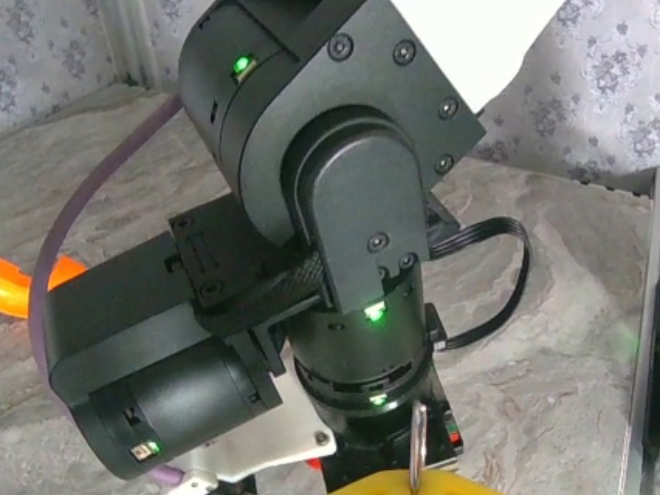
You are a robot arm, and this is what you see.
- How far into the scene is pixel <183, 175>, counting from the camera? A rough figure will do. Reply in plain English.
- It's about 26in away.
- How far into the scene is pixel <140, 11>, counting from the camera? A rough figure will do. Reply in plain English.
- It's about 35in away.
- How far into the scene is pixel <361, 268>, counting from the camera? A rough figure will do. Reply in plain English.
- It's about 7in away.
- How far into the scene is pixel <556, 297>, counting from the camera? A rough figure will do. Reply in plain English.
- It's about 19in away.
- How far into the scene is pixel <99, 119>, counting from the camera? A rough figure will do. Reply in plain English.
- It's about 31in away.
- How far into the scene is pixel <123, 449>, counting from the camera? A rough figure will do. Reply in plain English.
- It's about 8in away.
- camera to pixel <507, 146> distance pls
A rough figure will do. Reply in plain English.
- 29in or so.
